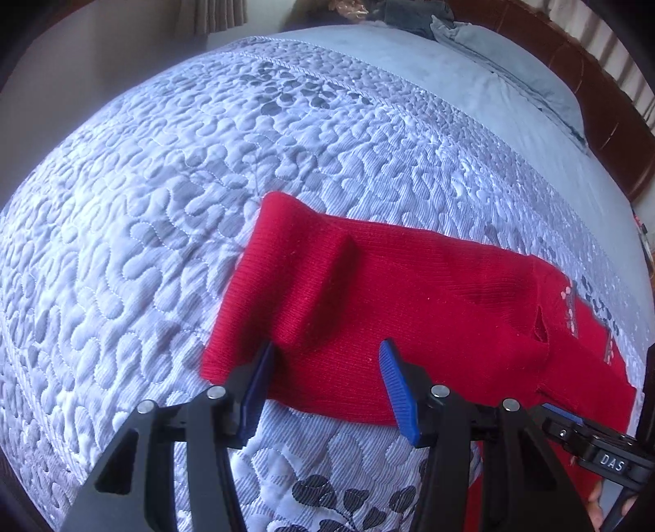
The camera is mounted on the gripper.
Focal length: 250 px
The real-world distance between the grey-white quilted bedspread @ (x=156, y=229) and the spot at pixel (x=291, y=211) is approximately 100 mm.
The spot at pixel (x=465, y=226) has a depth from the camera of 209 mm.
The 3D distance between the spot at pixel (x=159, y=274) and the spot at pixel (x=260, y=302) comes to 75 mm.
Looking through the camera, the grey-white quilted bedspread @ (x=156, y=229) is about 146 mm away.
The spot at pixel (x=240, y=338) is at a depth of 119 mm.
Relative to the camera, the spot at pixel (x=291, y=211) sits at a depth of 143 mm.
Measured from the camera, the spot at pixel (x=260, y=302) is 125 mm away.
